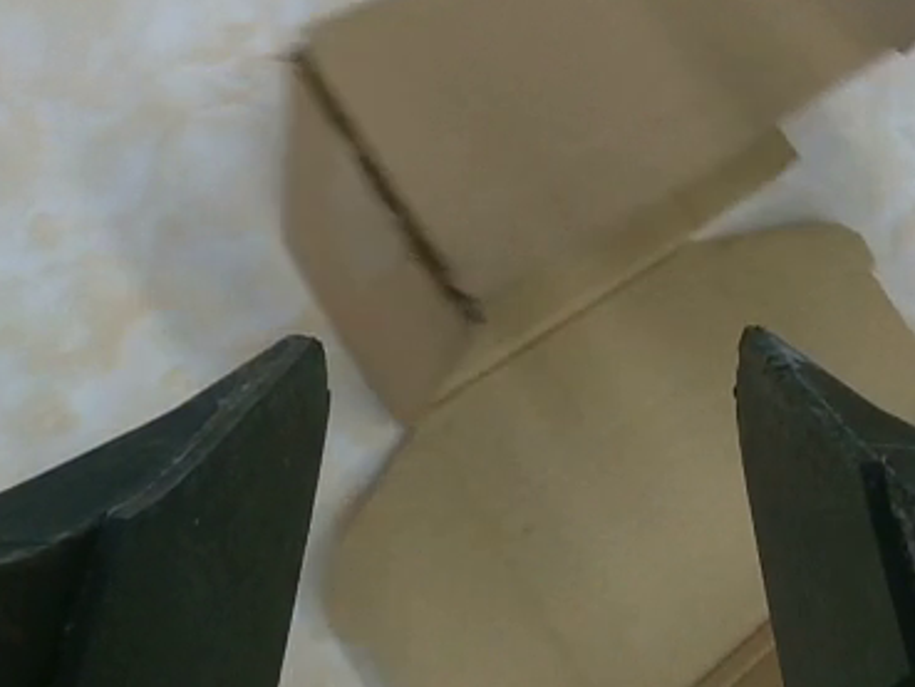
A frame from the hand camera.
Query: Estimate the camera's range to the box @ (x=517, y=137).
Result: 17.8cm.
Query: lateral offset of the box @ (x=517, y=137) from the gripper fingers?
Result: Left 0.2cm.
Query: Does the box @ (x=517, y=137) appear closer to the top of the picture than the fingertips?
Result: Yes.
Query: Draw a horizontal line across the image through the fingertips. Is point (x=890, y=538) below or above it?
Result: Below.
